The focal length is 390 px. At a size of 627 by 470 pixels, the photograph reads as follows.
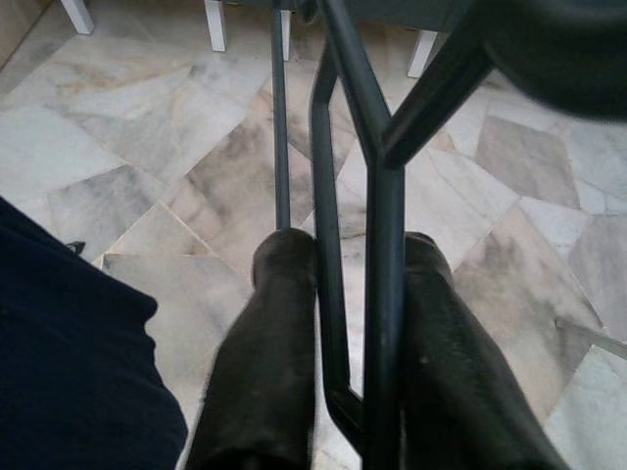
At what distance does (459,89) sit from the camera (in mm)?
69

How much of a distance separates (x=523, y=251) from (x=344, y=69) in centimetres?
96.7

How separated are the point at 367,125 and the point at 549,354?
0.914 m

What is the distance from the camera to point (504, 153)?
1.054m

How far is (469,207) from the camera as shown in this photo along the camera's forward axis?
96.4cm

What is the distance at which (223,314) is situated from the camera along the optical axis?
788 millimetres

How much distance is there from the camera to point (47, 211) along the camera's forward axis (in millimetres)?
854

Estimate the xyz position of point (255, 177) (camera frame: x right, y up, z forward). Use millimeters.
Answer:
(-141, 147, 948)

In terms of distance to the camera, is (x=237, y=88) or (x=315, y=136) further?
(x=237, y=88)

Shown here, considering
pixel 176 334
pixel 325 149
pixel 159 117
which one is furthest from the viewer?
pixel 159 117

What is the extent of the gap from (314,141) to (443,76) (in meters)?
0.054

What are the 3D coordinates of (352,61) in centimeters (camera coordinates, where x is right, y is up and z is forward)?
(0.8, 3.9, 8.5)

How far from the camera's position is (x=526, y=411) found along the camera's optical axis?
0.060m

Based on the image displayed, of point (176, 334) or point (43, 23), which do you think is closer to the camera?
point (176, 334)

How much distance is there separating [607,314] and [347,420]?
1.018 meters

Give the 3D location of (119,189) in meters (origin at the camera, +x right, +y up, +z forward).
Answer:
(-0.447, 0.113, 0.898)

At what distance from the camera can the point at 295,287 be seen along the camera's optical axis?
71 mm

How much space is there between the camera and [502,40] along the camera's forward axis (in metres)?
0.062

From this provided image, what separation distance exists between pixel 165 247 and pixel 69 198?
0.255 metres

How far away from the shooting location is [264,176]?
95.2 cm

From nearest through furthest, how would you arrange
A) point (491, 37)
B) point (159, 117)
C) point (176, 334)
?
1. point (491, 37)
2. point (176, 334)
3. point (159, 117)

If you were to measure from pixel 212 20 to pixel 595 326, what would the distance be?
1.196 metres

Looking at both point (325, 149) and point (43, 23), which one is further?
point (43, 23)
